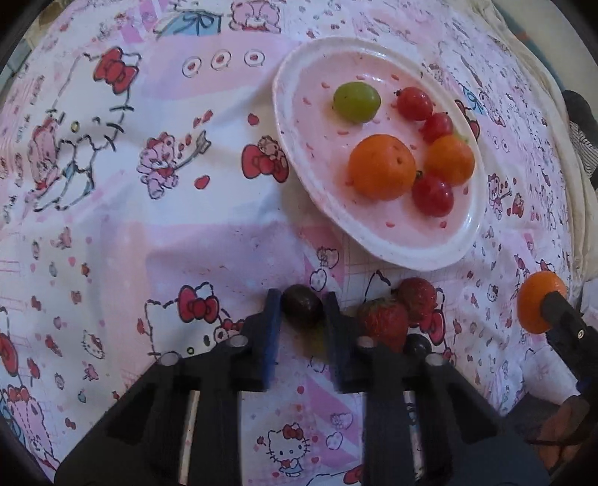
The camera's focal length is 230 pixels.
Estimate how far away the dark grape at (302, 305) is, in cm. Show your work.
Real size ≈ 1.8 cm
Opposite edges: (291, 317), (315, 293)
Size in pixels = √((315 − 291)² + (317 − 293)²) = 34 px
Depth = focal length × real size / size in pixels = 230 × 1.8 / 34 = 12.2 cm
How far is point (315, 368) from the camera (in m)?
0.125
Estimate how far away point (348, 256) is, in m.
0.138
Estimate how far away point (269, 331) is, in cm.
8.7
